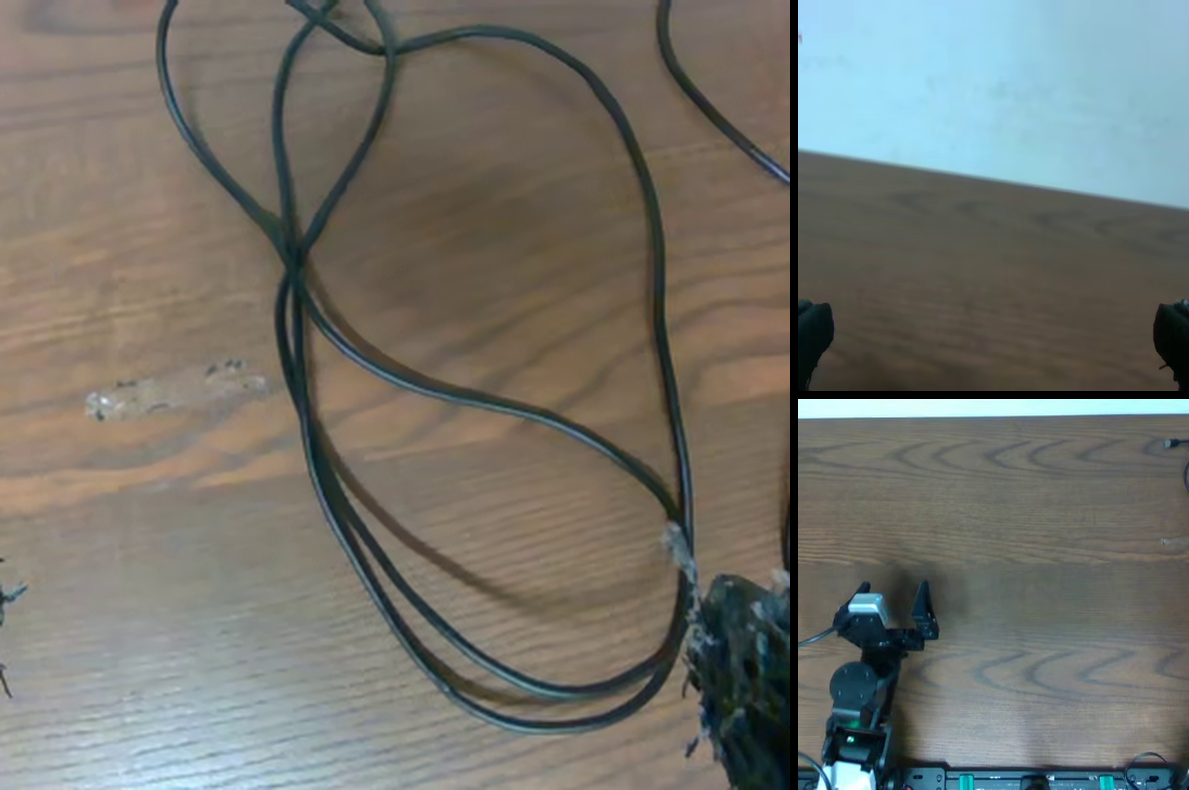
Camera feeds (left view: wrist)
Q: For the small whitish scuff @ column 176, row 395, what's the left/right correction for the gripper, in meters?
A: Approximately 0.067 m to the left.
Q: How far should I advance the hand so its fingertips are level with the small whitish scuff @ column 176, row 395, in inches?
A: About 8.7 in along the axis.
